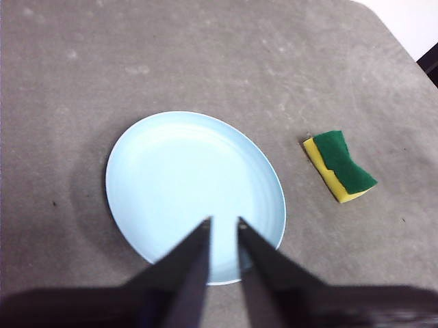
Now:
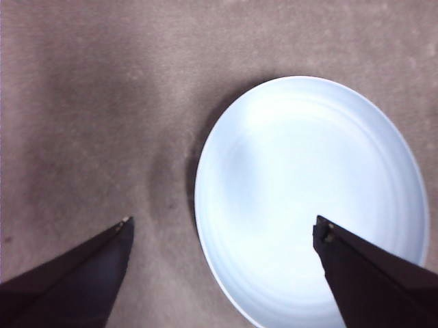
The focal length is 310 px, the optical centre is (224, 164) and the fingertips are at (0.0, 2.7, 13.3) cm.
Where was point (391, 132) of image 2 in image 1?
[259, 154]
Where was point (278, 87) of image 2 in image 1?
[170, 118]
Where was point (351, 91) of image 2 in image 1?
[228, 125]
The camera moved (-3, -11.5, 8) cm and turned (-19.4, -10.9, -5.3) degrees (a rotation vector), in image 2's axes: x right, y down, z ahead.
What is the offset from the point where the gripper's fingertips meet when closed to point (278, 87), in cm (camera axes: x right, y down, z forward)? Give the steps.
In image 1: (170, 118)
Lens distortion: small
With the camera's turn undone = (170, 118) rotated by (19.4, 10.9, 5.3) degrees = (237, -1)
Parallax in y = -1 - 87 = -88 px
Pixels from centre = -1 - 164 = -165 px
Depth = (focal length * move down - pixels from centre * move ahead) / parallax = (310 * (-11.5) - (-165) * 8) / (-88) = (-3565 - (-1320)) / (-88) = -2245 / (-88) = 25.5 cm
Right of the camera = (x - centre x) * depth / focal length = (278 - 224) * 25.5 / 310 = 4.4 cm
Down from the camera = (y - centre y) * depth / focal length = (87 - 164) * 25.5 / 310 = -6.3 cm
Offset = (right, down, depth) - fingertips = (4.4, -6.3, 25.5) - (0.0, 2.7, 13.3) = (4.4, -9.0, 12.2) cm
Would the fingertips close on that exact spot? no
